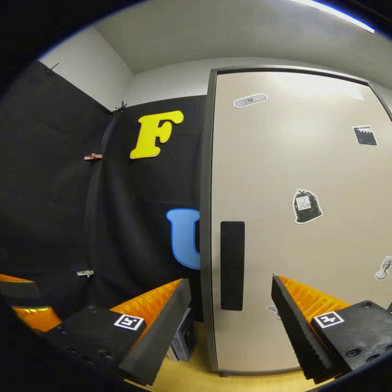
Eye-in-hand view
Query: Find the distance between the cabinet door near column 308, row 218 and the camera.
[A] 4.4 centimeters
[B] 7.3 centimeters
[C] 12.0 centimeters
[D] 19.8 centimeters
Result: [D] 19.8 centimeters
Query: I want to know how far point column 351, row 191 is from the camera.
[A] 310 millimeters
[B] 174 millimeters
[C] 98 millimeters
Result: [B] 174 millimeters
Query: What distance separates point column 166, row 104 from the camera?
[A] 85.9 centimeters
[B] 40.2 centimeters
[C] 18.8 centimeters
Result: [A] 85.9 centimeters
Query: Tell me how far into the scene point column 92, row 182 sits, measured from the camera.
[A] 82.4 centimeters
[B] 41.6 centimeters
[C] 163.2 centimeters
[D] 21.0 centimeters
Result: [A] 82.4 centimeters
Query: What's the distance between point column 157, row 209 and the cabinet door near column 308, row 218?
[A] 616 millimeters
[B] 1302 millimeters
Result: [A] 616 millimeters
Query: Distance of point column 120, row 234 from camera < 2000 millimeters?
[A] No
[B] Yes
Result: [B] Yes
